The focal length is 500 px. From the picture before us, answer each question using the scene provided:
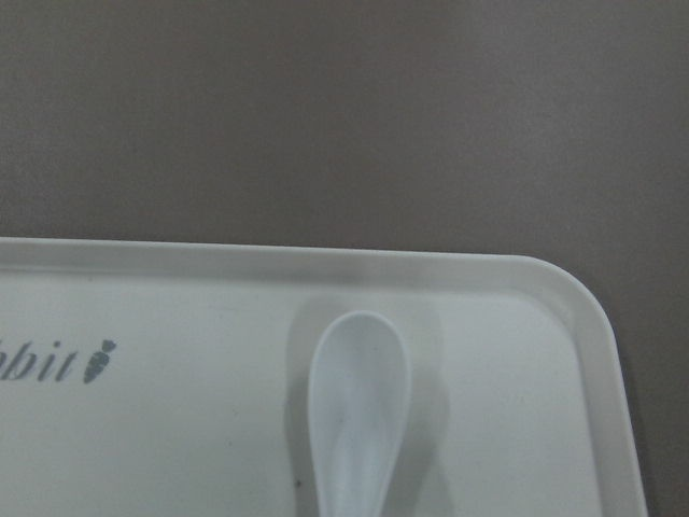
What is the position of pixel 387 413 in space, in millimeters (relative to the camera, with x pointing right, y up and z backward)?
(15, -55, -183)

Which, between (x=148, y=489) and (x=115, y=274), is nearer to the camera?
(x=148, y=489)

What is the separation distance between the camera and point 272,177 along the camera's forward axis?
22.6cm

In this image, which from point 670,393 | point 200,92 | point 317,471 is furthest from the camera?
point 200,92

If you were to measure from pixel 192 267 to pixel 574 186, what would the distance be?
17.4cm

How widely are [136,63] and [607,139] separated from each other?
234mm

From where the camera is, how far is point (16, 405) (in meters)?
0.182

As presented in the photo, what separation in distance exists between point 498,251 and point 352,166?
0.248 ft

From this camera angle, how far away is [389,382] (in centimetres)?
18.7

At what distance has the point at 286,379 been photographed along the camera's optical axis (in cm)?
19.0

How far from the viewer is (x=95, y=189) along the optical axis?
220 mm

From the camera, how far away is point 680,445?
18.8cm

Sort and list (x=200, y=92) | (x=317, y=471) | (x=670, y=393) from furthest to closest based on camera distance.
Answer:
(x=200, y=92)
(x=670, y=393)
(x=317, y=471)

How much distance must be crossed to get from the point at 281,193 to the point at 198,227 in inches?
1.53

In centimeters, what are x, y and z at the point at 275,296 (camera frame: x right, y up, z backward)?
(-2.8, -1.4, -20.3)

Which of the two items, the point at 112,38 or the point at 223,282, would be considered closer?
the point at 223,282

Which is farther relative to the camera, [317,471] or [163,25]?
[163,25]

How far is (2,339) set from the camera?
0.627 ft

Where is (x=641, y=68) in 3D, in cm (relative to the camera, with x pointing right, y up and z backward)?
(15.4, 10.1, -26.0)

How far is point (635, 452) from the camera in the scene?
6.94 inches

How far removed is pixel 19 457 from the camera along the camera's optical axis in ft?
0.576

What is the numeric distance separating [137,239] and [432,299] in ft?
0.414

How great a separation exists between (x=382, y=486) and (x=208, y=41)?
0.733ft
